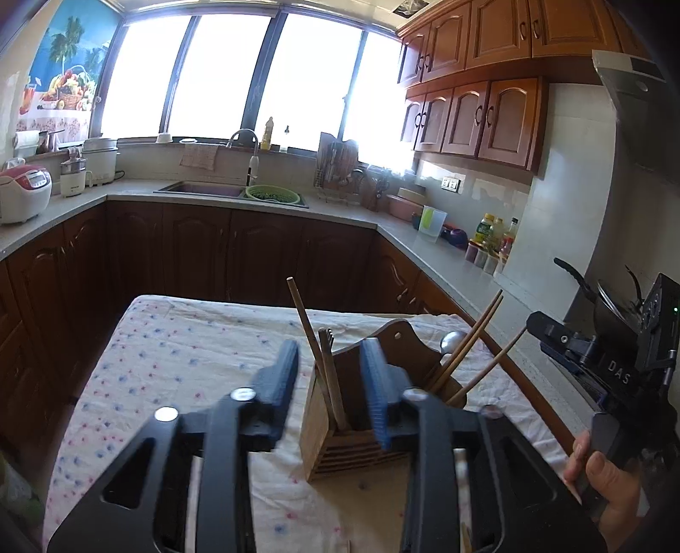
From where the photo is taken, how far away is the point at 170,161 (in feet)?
4.495

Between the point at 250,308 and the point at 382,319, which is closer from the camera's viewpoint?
the point at 250,308

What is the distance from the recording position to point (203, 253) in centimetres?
116.7

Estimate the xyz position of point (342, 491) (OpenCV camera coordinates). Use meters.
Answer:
(0.017, 0.235, 0.220)

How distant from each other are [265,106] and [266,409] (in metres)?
1.935

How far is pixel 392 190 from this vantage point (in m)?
1.691

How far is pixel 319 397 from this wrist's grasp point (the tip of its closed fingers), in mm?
93

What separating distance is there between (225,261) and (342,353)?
111.9 cm

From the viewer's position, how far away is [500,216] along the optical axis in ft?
3.534

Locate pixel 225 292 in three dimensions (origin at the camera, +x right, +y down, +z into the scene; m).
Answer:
(-0.525, 0.065, 1.279)

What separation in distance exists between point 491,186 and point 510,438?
147.6 centimetres

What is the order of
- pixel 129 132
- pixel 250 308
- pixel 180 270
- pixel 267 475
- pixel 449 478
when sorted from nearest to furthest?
pixel 449 478
pixel 267 475
pixel 250 308
pixel 180 270
pixel 129 132

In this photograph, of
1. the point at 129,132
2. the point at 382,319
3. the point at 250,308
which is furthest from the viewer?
the point at 129,132

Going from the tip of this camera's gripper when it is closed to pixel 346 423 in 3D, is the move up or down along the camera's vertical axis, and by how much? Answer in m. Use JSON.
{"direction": "down", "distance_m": 0.081}

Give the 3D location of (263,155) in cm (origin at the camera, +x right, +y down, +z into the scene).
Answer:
(-40.1, -77.8, 148.5)

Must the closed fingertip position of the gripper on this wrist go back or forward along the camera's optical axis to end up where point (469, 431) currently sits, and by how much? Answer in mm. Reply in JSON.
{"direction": "back", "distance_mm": 66}

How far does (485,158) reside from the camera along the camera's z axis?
2.892ft

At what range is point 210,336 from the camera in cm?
40.3

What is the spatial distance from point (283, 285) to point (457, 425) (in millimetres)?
1291

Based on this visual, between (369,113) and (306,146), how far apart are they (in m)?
0.550

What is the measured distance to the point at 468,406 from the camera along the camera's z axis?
0.364 meters

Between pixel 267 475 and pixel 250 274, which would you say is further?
pixel 250 274

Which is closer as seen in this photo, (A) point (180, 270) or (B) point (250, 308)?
(B) point (250, 308)

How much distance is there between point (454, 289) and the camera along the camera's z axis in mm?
704

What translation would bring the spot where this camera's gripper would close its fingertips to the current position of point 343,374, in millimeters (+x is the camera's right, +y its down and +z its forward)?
(15, 51, 95)

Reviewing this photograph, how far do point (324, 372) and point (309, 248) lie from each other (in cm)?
110.6

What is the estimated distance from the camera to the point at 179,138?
1.449 metres
